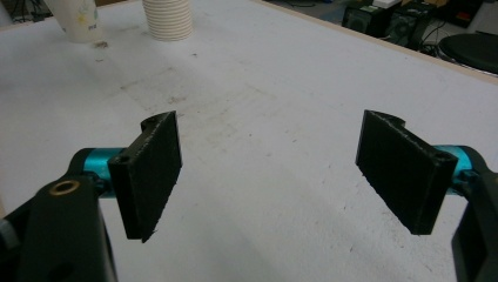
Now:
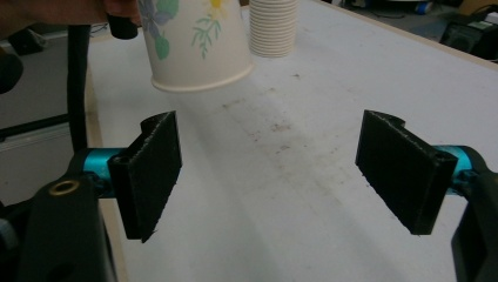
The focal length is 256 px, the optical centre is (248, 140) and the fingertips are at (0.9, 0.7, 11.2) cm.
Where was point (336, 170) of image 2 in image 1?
[230, 128]
